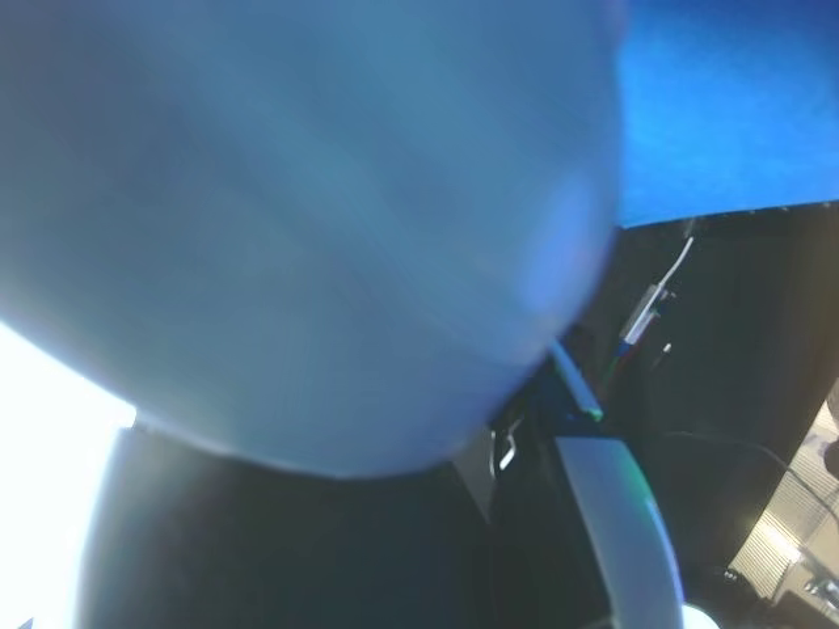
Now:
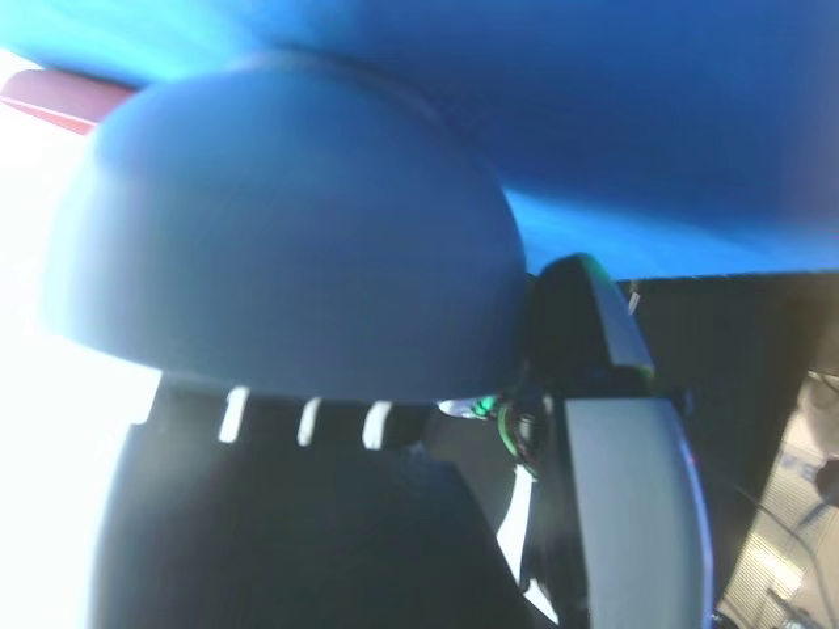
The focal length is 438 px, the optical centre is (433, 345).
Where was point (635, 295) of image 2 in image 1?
[690, 240]
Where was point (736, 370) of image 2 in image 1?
[784, 330]
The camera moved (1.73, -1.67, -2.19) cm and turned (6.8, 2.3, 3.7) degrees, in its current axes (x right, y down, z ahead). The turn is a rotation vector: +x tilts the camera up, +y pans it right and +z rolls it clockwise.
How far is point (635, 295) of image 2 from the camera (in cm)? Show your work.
In image 1: (690, 240)
Lens distortion: small
With the camera's turn undone = (690, 240) rotated by (-6.8, -2.3, -3.7) degrees = (656, 280)
Disparity in x = 656 − 635 = 21 px
Pixels from centre = 656 − 433 = 223 px
Depth = (focal length × move right − pixels from centre × move ahead) / disparity = (438 × 1.73 − 223 × (-2.19)) / 21 = (757.74 − (-488.37)) / 21 = 1246.11 / 21 = 59.3 cm
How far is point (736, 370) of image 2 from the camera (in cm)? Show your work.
In image 1: (784, 330)
Lens distortion: too large to triangulate
Depth by eye ≈ 64.5 cm
